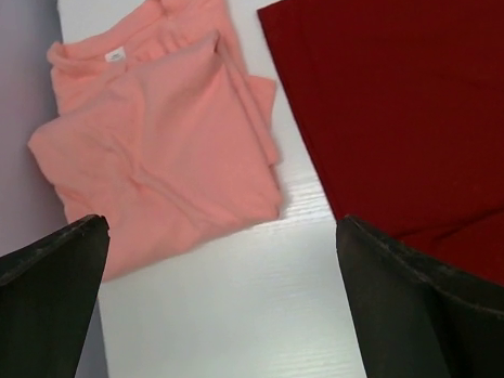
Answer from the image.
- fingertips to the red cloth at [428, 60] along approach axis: 25.5 cm
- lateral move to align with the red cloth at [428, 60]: 19.1 cm right
